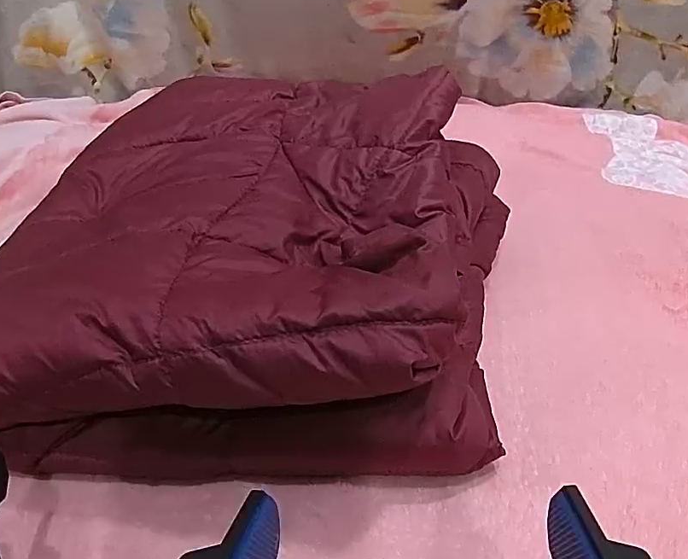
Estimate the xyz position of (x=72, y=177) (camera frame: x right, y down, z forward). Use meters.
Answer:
(-0.157, -0.064, 0.274)

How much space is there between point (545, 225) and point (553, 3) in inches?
15.55

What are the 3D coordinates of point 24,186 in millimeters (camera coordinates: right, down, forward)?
(-398, -129, 564)

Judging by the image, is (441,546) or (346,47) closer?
(441,546)

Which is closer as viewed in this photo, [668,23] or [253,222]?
[253,222]

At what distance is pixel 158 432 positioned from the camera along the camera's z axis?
0.18 metres

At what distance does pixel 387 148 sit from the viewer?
0.25 m

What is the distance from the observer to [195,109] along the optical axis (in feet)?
1.01

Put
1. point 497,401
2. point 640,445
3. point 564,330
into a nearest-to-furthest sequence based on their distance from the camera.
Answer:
1. point 640,445
2. point 497,401
3. point 564,330

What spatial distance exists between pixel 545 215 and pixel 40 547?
39.5cm

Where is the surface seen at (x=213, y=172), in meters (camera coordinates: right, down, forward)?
(-0.063, -0.053, 0.248)

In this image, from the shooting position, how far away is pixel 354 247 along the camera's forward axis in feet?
0.65

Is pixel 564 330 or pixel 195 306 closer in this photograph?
pixel 195 306

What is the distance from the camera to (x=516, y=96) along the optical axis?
0.69 m

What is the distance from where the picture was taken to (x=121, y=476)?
194 mm

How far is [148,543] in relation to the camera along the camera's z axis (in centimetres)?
17.6

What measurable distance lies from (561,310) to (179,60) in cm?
67.7

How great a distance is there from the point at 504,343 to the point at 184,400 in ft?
0.51

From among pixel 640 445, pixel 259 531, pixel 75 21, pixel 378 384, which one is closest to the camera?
pixel 259 531

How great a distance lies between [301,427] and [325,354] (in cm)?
3.8

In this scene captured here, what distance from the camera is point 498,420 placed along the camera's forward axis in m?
0.20

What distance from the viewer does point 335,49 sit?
0.67m

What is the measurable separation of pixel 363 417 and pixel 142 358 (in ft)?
0.24
